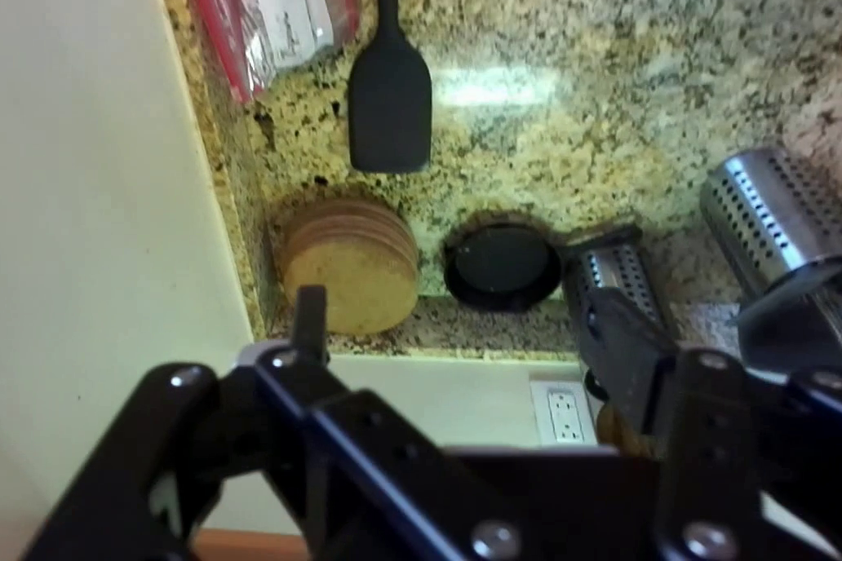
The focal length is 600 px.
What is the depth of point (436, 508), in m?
0.074
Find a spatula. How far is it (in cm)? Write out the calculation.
Pixel: (391, 104)
Edge pixels: (350, 74), (430, 74)
Size in pixels = 430 − 350 = 80 px
Real size ≈ 8.7 cm
Depth = focal length × real size / size in pixels = 600 × 8.7 / 80 = 65.2 cm
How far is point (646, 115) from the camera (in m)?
0.681
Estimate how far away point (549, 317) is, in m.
0.876
